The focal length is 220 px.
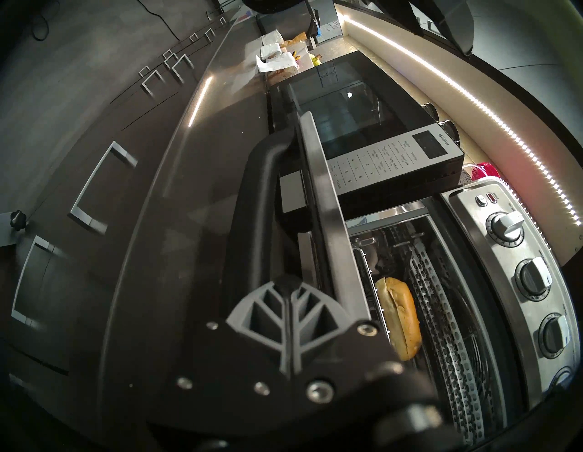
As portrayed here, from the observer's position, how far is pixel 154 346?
102 mm

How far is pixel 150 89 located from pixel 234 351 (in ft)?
1.956

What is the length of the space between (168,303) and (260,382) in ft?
0.302

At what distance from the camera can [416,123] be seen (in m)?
0.350

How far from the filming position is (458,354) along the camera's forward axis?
0.247 meters

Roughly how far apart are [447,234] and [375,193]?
11.3cm

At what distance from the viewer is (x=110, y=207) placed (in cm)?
19.4

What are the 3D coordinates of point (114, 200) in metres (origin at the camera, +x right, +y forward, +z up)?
(-0.171, 0.198, 0.019)

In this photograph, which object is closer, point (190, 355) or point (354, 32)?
point (190, 355)

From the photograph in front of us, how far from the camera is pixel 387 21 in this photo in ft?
2.883

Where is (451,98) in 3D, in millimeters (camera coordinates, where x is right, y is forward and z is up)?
(633, 747, 476)

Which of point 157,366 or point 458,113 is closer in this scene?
point 157,366

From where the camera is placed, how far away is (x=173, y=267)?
13.3 cm

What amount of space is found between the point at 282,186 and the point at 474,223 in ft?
0.944

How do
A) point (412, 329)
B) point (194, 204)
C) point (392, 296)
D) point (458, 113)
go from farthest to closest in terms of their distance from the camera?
point (458, 113) > point (392, 296) > point (412, 329) > point (194, 204)

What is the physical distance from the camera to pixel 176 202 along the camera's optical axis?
0.155 meters

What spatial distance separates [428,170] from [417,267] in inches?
6.03

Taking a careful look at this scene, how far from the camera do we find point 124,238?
119 millimetres

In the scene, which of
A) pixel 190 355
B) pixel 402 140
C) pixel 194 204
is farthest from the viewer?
pixel 402 140

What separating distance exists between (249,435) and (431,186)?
38.3 cm

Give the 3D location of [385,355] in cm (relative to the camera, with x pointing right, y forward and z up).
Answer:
(2.8, 5.9, -3.9)

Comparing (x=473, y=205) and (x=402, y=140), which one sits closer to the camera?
(x=473, y=205)

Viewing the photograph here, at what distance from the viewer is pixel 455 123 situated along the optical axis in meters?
0.799
